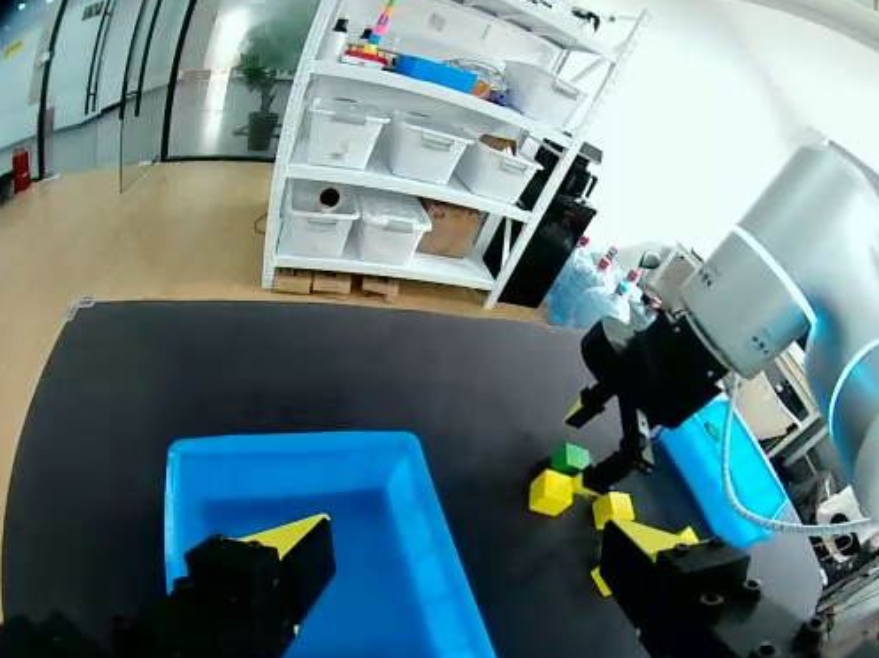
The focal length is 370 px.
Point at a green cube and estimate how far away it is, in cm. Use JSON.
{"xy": [568, 459], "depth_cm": 35.7}
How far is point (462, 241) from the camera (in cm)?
171.1
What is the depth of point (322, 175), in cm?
111.9
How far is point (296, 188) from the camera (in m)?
1.18
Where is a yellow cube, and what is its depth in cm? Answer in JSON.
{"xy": [552, 489], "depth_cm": 32.3}
